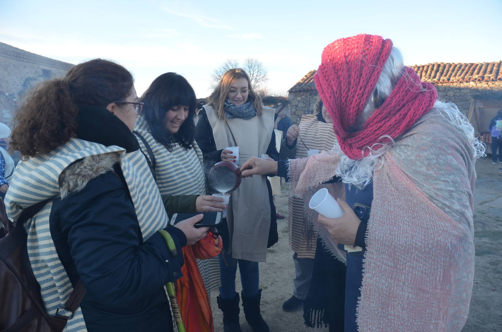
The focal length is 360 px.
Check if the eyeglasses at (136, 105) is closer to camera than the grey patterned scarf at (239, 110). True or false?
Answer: True.
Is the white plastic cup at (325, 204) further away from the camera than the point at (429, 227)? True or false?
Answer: True.
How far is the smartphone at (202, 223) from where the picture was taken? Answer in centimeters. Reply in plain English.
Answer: The smartphone at (202, 223) is at a depth of 110.1 cm.
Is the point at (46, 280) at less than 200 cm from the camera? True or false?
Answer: True.
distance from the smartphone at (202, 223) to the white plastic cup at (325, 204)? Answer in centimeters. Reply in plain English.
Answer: Measured in 3D, the distance from the smartphone at (202, 223) to the white plastic cup at (325, 204) is 36.9 cm.
